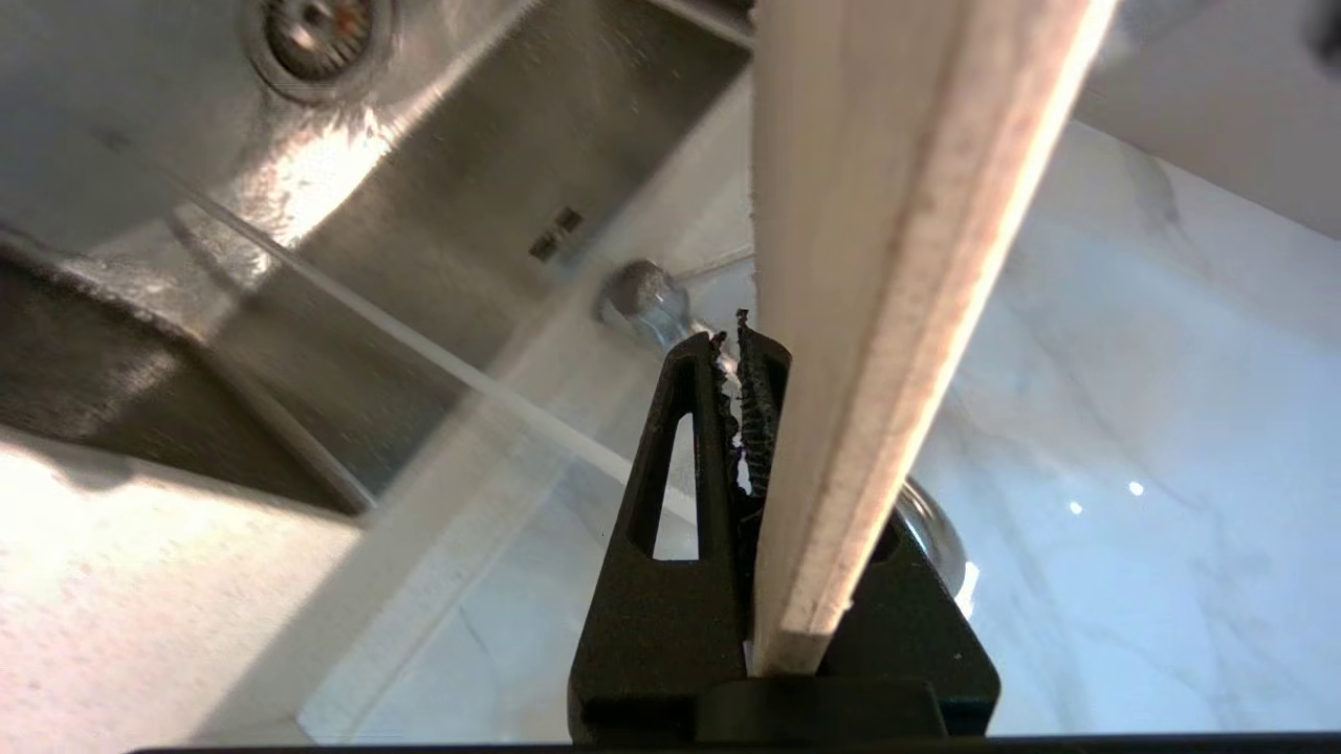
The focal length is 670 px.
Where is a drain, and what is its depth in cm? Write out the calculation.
Location: (319, 40)
Endpoints: (247, 51), (390, 51)
Size in pixels = 390 − 247 = 143 px
Physical size ≈ 10.4 cm
Distance = focal length × physical size / size in pixels = 670 × 10.4 / 143 = 48.7 cm
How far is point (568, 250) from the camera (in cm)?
52.6
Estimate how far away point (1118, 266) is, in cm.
60.4
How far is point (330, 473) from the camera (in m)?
0.48
